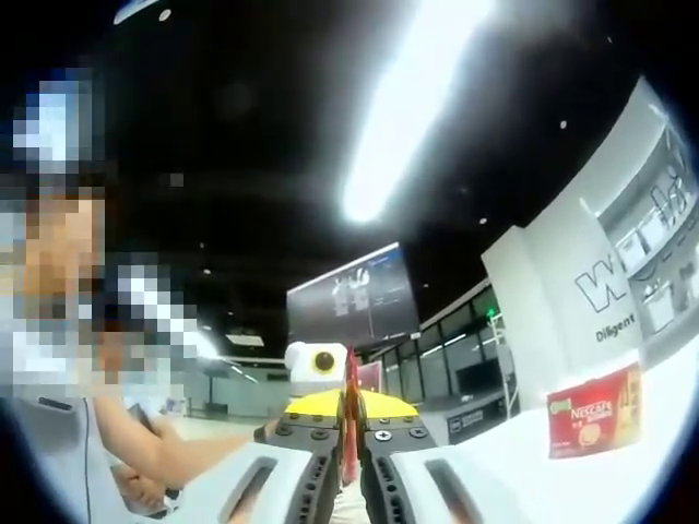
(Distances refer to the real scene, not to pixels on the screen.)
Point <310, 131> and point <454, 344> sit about 3.97 meters from each other.
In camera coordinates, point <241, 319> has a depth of 3.89 meters.
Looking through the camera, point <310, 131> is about 1.51 meters away.
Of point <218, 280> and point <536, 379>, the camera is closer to point <536, 379>.
